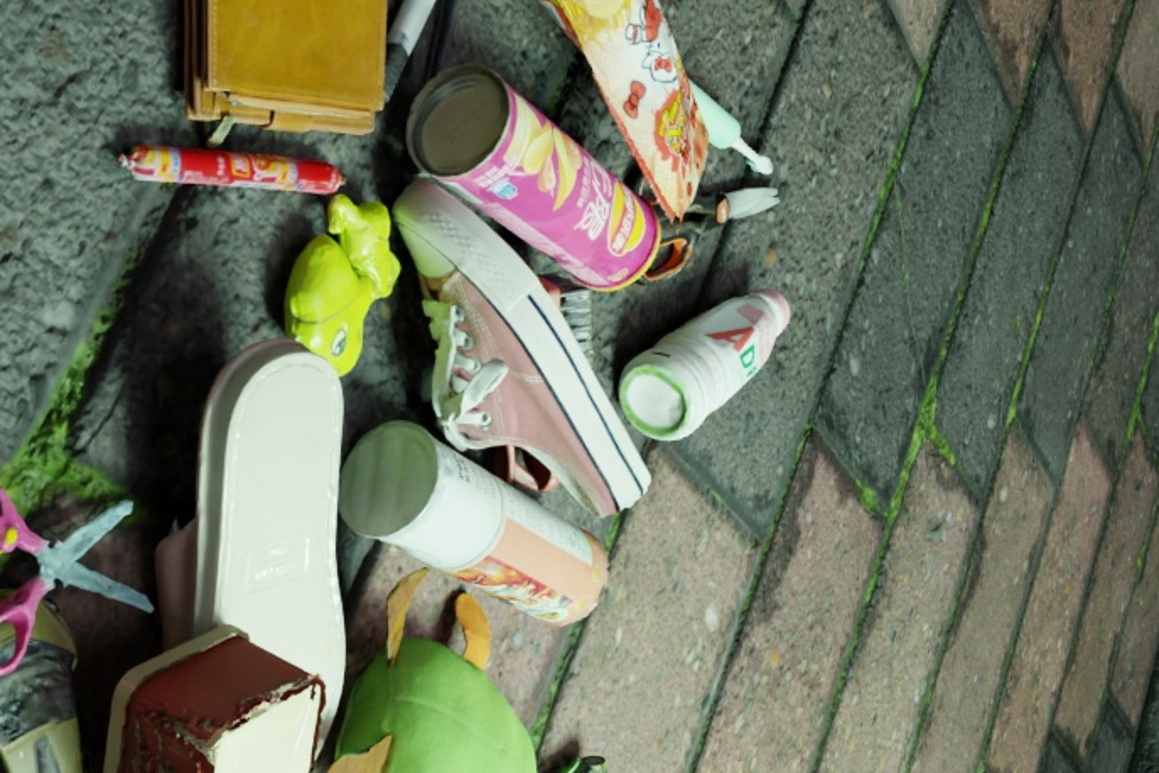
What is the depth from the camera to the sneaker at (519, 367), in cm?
91.8
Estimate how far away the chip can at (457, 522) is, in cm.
96.4
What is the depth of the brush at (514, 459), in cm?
100.3
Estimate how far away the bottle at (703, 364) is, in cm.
118.1
